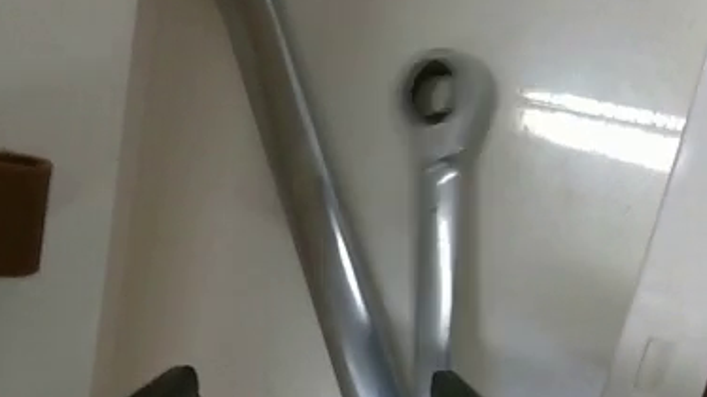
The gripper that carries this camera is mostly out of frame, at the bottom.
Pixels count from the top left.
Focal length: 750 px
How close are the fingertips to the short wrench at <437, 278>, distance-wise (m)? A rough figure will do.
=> 0.07 metres.
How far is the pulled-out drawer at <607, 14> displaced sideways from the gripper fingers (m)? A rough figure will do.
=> Right: 0.07 metres.
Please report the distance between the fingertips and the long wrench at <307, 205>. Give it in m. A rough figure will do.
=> 0.08 metres.
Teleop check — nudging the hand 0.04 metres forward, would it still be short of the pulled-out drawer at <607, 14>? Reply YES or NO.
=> YES.
